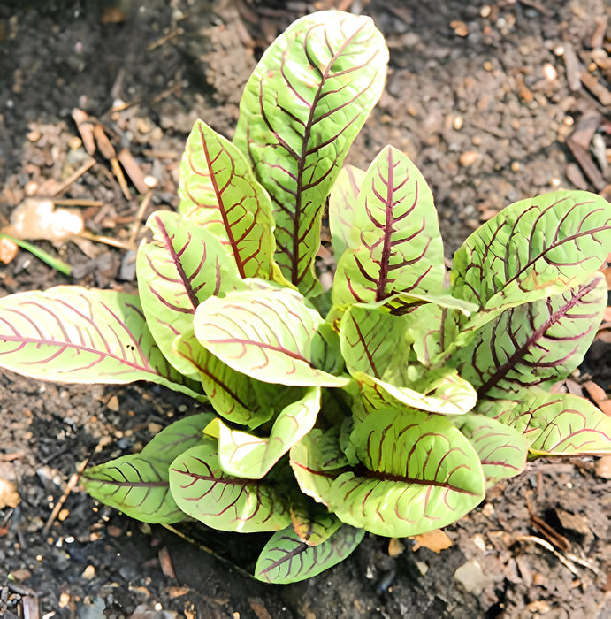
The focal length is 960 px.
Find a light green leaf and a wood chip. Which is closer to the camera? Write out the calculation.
Light green leaf: pixel (308, 122), depth ~ 35.9 cm
Wood chip: pixel (572, 67), depth ~ 47.4 cm
Comparison: 35.9 < 47.4
Closer to the camera: light green leaf
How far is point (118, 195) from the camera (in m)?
0.450
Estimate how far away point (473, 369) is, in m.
0.367
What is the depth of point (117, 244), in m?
0.438
